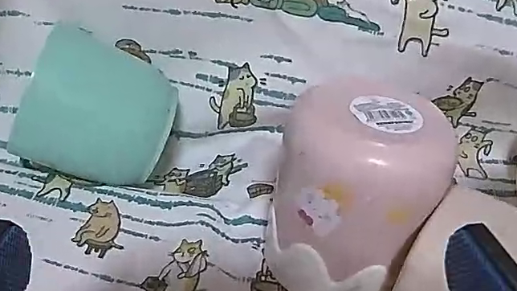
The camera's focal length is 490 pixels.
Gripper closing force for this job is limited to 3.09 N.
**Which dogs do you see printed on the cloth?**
None; the printed animals are cats.

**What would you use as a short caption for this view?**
Pastel cups resting on a playful cat-print cloth.

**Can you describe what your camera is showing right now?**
Two plastic cups, one mint green and one pink, lie on a white cloth printed with cartoon cats and teal lines, with part of a peach-coloured object at the right and dark gripper tips in the lower corners.

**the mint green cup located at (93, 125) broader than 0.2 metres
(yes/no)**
No

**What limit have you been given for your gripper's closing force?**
My closing force is limited to 3.09 N.

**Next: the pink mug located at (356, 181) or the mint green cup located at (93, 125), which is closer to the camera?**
pink mug

